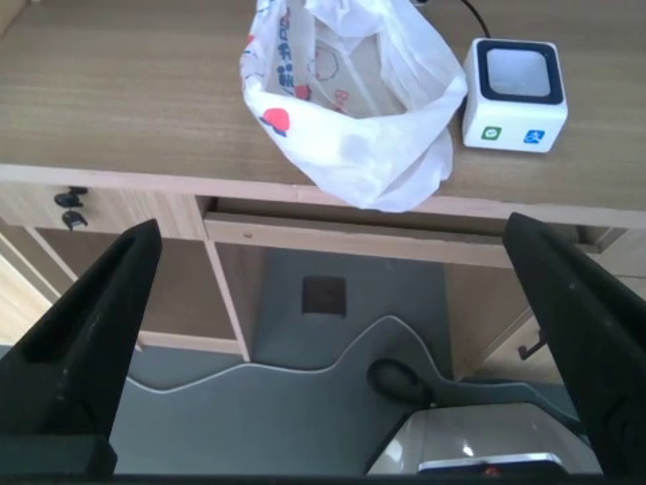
The surface at (x=10, y=294) or the surface at (x=614, y=336): which one is nearer the camera?
the surface at (x=614, y=336)
Tell me whether the surface at (x=382, y=421) is closer to the camera than the bag located at (x=350, y=93).
no
What distance is the surface at (x=458, y=109) from the camera at? Give it in millimeters. No need to be exact.
approximately 531 mm
In this picture, how far from the camera is the surface at (x=396, y=232)? Give it in millimeters. No need to be exact.
approximately 568 mm
Find the real distance, not the image one, between the surface at (x=396, y=232) and the bag located at (x=350, y=93). Give it in millimeters. No need to be exact.
approximately 182 mm
distance from camera to the surface at (x=626, y=115)? Give it in millimeters. No need to be exact.
approximately 563 mm
What depth does the camera see the surface at (x=147, y=191) at? Give it in millimeters. No need to be exact.
approximately 514 mm
